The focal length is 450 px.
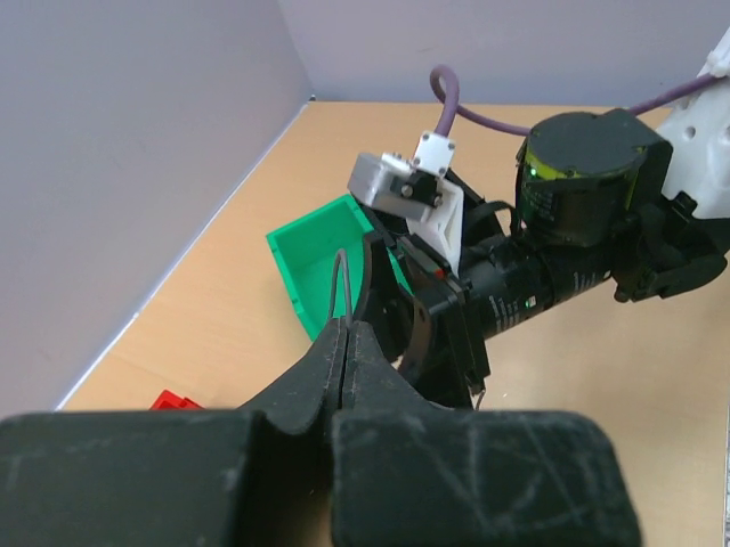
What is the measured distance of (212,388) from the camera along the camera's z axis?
53.9 centimetres

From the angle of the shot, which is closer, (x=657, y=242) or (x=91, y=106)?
(x=657, y=242)

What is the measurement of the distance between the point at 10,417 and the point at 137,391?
14.6 centimetres

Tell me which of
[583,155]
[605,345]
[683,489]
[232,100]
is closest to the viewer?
[583,155]

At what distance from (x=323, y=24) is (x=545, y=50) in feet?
1.26

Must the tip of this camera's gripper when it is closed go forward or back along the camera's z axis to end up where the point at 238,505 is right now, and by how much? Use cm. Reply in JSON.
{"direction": "back", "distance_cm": 11.5}

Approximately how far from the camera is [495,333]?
0.885ft

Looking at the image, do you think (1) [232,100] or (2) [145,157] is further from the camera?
(1) [232,100]

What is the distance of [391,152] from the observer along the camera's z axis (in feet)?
2.40

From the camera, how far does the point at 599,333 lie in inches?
17.85

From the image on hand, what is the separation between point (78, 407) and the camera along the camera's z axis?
1.884 feet

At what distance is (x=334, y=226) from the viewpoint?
1.912 ft

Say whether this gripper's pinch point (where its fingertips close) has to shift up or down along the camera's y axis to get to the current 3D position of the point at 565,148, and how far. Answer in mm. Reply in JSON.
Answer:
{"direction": "up", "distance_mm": 83}

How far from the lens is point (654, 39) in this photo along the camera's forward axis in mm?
592

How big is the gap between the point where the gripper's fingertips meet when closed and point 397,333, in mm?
147

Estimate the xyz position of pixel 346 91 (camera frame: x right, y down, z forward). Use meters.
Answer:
(-0.044, -0.373, 0.881)

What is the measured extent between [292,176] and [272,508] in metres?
0.76

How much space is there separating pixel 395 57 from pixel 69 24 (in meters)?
0.48

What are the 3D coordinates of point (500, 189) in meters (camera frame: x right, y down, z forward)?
(0.182, -0.124, 0.615)

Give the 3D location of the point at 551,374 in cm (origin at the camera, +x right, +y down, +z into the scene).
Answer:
(18.2, 9.4, 44.1)

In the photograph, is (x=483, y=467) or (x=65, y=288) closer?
(x=483, y=467)

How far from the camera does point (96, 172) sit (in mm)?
568

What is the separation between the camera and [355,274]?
58.2 cm

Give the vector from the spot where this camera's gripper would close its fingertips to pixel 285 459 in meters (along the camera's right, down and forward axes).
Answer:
(-0.003, 0.002, -0.104)

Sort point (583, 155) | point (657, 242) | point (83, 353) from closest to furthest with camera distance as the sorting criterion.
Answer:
point (583, 155)
point (657, 242)
point (83, 353)

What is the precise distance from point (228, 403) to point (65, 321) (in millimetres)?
253

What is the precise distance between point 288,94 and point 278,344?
1.763ft
